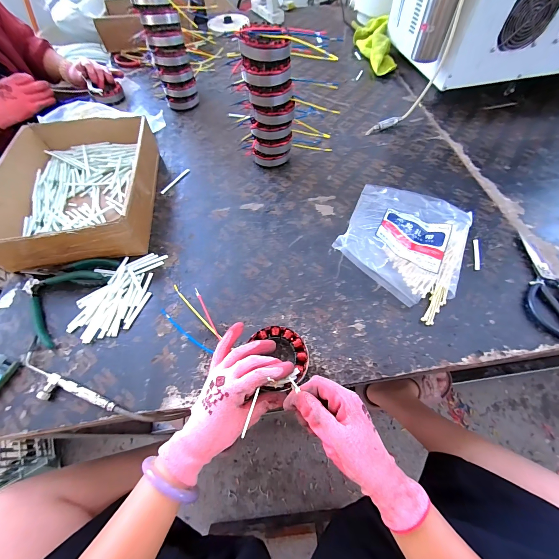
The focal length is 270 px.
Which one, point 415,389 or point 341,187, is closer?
point 341,187

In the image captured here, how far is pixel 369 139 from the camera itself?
64.4 cm

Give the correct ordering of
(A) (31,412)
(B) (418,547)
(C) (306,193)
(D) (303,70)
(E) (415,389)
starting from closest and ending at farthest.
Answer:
(B) (418,547), (A) (31,412), (C) (306,193), (E) (415,389), (D) (303,70)

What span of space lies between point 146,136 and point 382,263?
0.524m

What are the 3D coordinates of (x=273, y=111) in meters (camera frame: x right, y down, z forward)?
(-0.012, -0.314, 0.498)

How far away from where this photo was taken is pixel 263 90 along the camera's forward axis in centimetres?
47.7

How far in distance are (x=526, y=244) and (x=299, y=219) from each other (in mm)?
403

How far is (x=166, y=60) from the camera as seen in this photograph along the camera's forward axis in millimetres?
632

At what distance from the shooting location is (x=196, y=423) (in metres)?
0.295

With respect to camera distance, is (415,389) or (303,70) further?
(303,70)

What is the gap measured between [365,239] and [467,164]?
1.255 feet

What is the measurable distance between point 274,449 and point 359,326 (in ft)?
1.986

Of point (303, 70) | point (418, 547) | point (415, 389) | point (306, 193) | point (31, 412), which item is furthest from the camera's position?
point (303, 70)

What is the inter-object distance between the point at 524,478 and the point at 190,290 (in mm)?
568

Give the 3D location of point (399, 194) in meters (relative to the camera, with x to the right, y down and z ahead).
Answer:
(0.241, -0.170, 0.536)

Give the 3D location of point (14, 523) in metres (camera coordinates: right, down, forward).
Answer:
(-0.304, 0.280, 0.306)

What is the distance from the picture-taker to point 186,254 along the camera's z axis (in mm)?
482

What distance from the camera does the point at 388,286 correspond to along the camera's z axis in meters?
0.407

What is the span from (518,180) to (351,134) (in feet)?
1.224

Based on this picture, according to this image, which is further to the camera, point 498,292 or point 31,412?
point 498,292

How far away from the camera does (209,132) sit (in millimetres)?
688

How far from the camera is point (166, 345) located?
1.295ft

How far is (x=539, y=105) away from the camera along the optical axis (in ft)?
2.299
